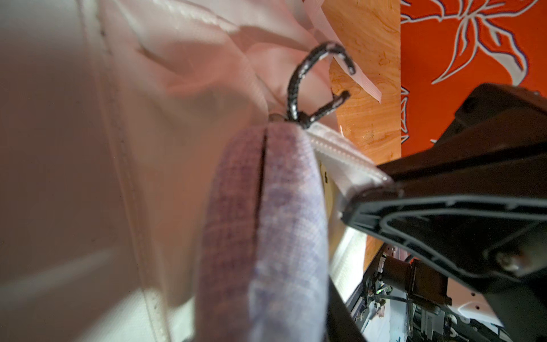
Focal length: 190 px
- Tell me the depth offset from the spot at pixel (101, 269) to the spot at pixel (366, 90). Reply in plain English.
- The distance from the camera to the spot at pixel (366, 90) minus the distance to the spot at pixel (101, 269) comes out to 27.2cm.
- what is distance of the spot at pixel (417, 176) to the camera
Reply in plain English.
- Relative to the camera, the spot at pixel (417, 176) sits at a depth of 7.0cm.
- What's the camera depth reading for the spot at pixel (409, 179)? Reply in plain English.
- The image puts the spot at pixel (409, 179) at a depth of 6.9cm.
